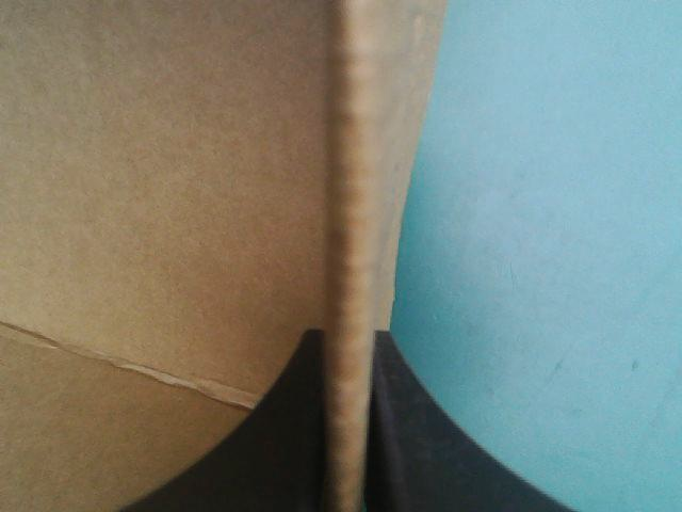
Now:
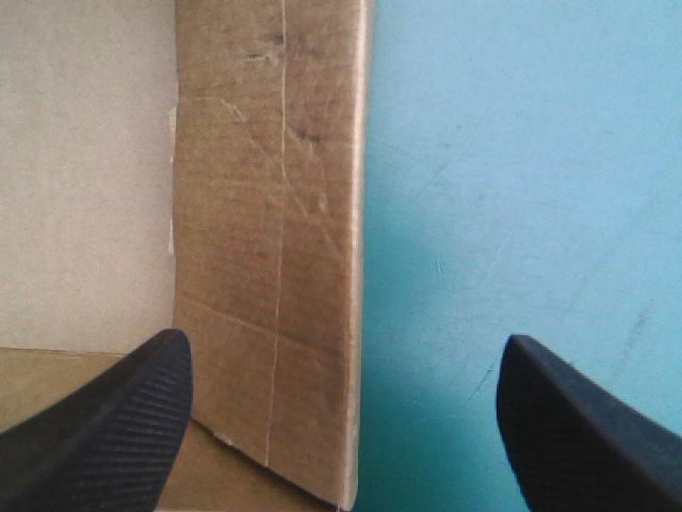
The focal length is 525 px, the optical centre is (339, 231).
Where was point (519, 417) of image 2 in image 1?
on the gripper
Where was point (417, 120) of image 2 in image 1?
[512, 151]
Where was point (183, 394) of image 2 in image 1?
on the gripper
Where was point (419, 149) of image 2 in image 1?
[513, 175]
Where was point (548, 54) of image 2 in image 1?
[628, 102]
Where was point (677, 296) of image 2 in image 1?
out of view
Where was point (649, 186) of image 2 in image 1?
out of view
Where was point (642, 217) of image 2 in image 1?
out of view
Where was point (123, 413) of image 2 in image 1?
on the gripper
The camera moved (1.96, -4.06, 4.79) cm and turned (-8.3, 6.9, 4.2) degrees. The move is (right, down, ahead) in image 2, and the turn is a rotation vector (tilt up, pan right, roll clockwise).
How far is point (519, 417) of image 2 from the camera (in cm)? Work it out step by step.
Same point in image 1: it moves with the camera, so can't triangulate
Depth by eye: about 10.9 cm
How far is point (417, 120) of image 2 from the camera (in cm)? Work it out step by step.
Same point in image 1: (512, 151)
Lens distortion: small
Corrected for the turn = (512, 151) rotated by (8.3, -6.9, -4.2) degrees = (440, 64)
Shift in y = 64 - 120 = -56 px
Pixels from centre = 64 - 231 = -167 px
Depth = (focal length * move down - pixels from centre * move ahead) / shift = (525 * (-4.06) - (-167) * 4.79) / (-56) = (-2131.5 - (-799.93)) / (-56) = -1331.57 / (-56) = 23.8 cm
